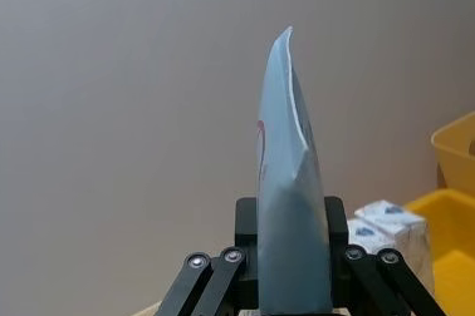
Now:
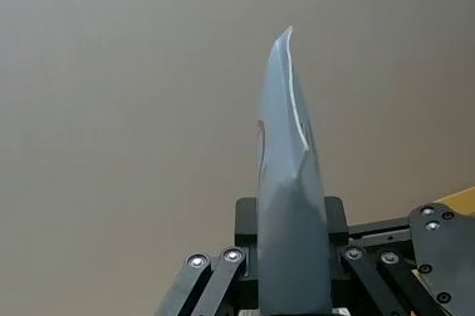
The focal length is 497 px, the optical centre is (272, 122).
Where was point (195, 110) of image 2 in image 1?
[187, 67]
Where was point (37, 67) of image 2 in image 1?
[19, 47]
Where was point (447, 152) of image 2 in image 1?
[460, 71]
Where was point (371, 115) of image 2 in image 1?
[372, 45]
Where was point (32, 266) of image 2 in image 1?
[54, 241]
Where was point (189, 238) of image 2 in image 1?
[203, 194]
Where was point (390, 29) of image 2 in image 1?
out of view
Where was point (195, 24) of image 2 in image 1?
out of view
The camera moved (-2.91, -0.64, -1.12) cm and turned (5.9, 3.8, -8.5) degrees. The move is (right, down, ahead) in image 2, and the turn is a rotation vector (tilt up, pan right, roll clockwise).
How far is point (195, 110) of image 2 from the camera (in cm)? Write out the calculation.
Same point in image 1: (187, 67)
Lens distortion: small
With the camera's turn undone = (187, 67) rotated by (-5.9, -3.8, 8.5) degrees = (159, 103)
Shift in x = 159 − 195 = -36 px
Pixels from centre = 159 − 272 = -113 px
Depth = (focal length × move right − pixels from centre × move ahead) ÷ shift = (497 × (-2.91) − (-113) × (-1.12)) ÷ (-36) = (-1446.27 − 126.56) ÷ (-36) = -1572.83 ÷ (-36) = 43.7 cm
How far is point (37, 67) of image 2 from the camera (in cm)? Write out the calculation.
Same point in image 1: (19, 47)
Lens distortion: small
With the camera's turn undone = (19, 47) rotated by (-5.9, -3.8, 8.5) degrees = (-9, 57)
Shift in x = -9 − 37 = -46 px
Pixels from centre = -9 − 272 = -281 px
Depth = (focal length × move right − pixels from centre × move ahead) ÷ shift = (497 × (-2.91) − (-281) × (-1.12)) ÷ (-46) = (-1446.27 − 314.72) ÷ (-46) = -1760.99 ÷ (-46) = 38.3 cm
